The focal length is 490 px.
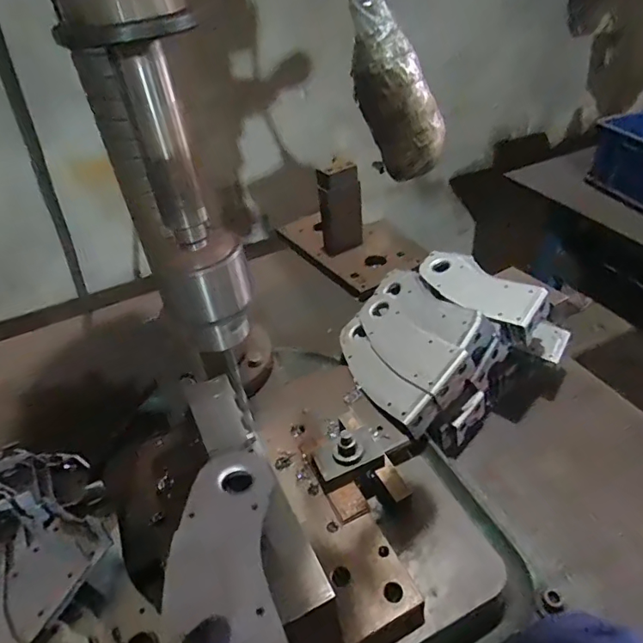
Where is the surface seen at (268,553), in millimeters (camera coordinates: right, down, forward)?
(-33, 143, 305)

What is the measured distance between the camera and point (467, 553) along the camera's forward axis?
0.418 metres

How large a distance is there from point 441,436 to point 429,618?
8.50 inches

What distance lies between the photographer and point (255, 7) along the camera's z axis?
1033mm

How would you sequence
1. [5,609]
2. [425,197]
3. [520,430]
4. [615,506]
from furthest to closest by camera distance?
[425,197]
[520,430]
[615,506]
[5,609]

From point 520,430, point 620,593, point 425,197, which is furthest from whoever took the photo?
point 425,197

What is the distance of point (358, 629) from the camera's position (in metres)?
0.364

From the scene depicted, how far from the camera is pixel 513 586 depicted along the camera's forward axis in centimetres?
42.0

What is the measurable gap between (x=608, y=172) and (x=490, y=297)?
63.1 cm

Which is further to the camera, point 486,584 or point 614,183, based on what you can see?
point 614,183

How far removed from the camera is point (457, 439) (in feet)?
1.870

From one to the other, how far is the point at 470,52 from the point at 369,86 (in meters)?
1.512

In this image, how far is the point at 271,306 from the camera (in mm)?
920

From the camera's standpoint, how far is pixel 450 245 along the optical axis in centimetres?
177.5

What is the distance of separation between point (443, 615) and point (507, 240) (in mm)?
1366

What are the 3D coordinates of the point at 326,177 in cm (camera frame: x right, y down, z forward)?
(0.8, -24.6, 84.4)

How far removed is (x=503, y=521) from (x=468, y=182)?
4.132 feet

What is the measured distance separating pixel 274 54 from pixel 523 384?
90.4 cm

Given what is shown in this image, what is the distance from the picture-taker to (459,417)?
1.844 feet

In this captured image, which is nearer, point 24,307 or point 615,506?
point 615,506

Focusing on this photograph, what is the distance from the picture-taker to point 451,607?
0.389 m

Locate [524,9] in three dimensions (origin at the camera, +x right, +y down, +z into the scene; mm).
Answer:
(568, -871, 1380)
